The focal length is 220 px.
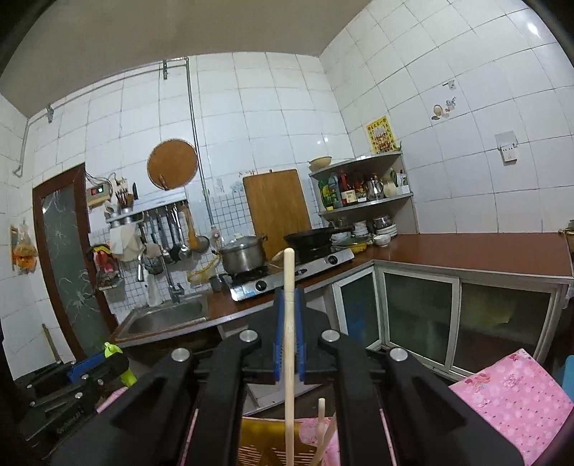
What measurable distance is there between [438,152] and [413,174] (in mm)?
285

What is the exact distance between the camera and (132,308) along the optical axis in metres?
1.217

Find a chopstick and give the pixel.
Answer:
[289, 323]

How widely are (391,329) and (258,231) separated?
112.1cm

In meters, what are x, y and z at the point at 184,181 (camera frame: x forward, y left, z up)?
(1.355, 0.697, 0.363)

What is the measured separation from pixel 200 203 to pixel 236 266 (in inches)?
22.33

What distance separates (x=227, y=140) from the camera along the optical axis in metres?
1.487

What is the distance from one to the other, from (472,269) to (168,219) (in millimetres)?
1649

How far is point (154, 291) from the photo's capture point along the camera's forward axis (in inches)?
48.56

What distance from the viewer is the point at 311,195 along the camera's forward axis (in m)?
1.736

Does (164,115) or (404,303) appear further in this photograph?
(164,115)

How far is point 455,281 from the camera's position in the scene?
2.393 ft

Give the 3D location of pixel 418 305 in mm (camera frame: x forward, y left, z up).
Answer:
(983, -695, -372)

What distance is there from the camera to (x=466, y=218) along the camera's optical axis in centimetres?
108.0

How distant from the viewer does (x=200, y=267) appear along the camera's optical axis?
4.572 ft

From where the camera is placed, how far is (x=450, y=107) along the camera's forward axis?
0.923 m

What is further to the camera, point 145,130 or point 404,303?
point 145,130

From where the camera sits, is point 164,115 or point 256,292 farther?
point 164,115
